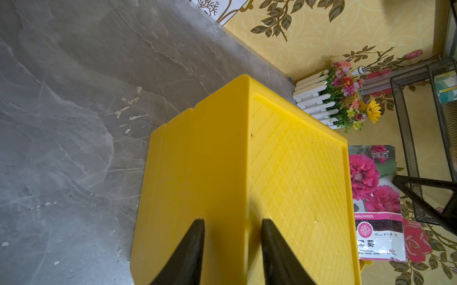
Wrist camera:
how far r the fingers from the hollyhock bag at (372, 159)
[inches] Answer: 11.1
